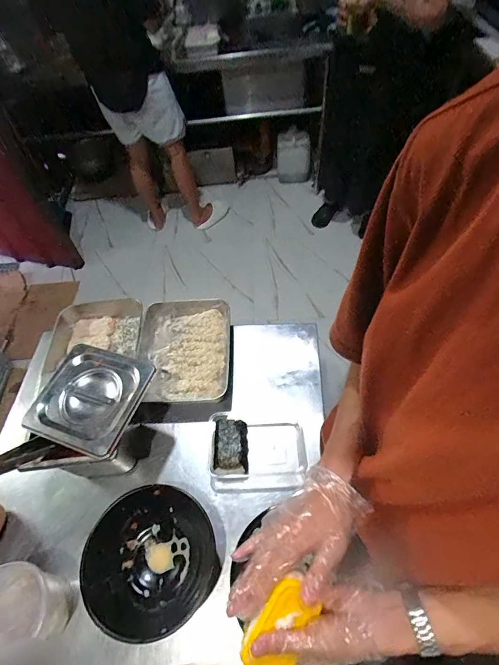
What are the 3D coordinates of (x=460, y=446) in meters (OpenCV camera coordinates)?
(0.163, 0.089, 0.292)

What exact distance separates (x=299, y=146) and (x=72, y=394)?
229.9 centimetres

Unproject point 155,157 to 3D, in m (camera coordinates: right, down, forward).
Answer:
(-0.554, -1.037, 2.224)

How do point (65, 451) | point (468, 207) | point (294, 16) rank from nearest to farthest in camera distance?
point (468, 207) → point (65, 451) → point (294, 16)

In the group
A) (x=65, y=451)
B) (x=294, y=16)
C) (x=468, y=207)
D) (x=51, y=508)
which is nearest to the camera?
(x=468, y=207)

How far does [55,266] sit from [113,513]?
188.0 cm

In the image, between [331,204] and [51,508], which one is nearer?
[51,508]

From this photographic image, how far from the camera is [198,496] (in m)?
0.67

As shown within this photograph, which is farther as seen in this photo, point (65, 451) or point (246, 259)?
point (246, 259)

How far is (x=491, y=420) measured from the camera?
25.6cm

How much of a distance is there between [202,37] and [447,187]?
6.420ft

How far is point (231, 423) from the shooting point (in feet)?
2.30

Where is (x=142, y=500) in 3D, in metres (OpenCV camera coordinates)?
(-0.175, 0.276, 0.617)

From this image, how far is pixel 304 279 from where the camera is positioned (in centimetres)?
215.7

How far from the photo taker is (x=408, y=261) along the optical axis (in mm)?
319

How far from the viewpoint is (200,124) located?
2.03 meters

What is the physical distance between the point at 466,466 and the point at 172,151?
2.25 meters

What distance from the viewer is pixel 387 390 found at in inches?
15.42

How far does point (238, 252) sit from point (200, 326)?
4.819 ft

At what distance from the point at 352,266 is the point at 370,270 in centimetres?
192.2

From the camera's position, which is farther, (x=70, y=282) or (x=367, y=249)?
(x=70, y=282)

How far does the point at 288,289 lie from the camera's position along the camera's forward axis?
2133 millimetres

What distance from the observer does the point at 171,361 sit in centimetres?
79.6
